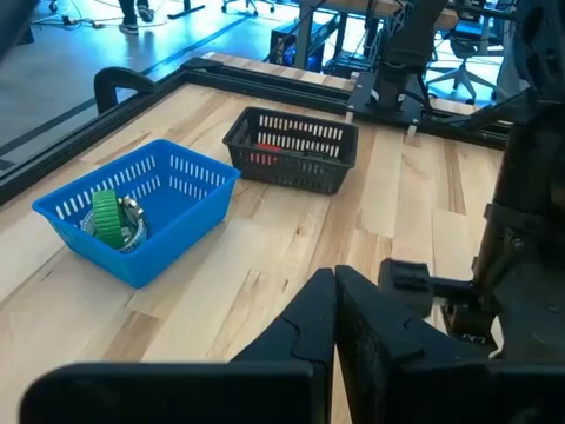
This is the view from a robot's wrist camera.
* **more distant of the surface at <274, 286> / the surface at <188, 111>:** The surface at <188, 111>
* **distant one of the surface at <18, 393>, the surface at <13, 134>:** The surface at <13, 134>
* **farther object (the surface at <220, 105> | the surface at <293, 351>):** The surface at <220, 105>
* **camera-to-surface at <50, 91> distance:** 256.4 centimetres
